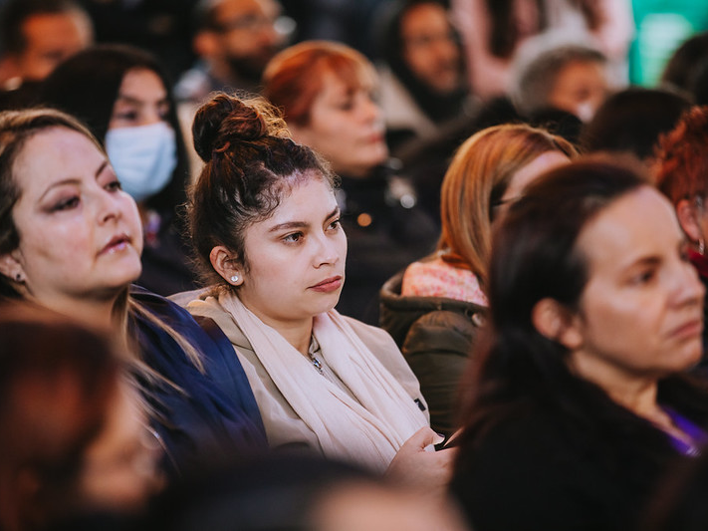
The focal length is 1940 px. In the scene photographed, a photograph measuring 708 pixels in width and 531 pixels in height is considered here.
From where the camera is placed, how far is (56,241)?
435cm

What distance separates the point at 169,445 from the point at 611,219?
3.86ft

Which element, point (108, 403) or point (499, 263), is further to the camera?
point (499, 263)

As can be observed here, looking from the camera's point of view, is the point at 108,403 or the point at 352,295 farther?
the point at 352,295

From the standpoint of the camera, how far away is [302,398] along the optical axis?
4676 millimetres

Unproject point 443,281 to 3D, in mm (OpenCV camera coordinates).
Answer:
(270, 48, 5860)

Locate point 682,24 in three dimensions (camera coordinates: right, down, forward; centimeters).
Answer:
(223, -163, 1319)

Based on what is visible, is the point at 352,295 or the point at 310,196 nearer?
the point at 310,196

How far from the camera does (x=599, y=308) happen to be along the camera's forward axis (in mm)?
3391

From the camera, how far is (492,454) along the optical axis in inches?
125

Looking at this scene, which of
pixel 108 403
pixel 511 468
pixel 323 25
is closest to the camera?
pixel 108 403

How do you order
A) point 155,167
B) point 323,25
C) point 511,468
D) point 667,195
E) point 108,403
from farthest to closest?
point 323,25 > point 155,167 > point 667,195 > point 511,468 > point 108,403

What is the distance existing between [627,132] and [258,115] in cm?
258

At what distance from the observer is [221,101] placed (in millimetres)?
5054

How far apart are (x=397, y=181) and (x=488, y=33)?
432cm

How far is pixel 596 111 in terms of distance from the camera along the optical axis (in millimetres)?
7794

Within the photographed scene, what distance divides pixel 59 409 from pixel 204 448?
1.77 meters

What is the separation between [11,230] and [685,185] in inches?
84.6

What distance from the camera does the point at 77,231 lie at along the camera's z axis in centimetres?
437

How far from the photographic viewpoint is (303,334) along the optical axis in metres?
5.10

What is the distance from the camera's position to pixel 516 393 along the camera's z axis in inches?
133

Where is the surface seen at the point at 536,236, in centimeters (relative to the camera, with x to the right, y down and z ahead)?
(32, -5, 340)

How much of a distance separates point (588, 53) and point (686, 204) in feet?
14.1
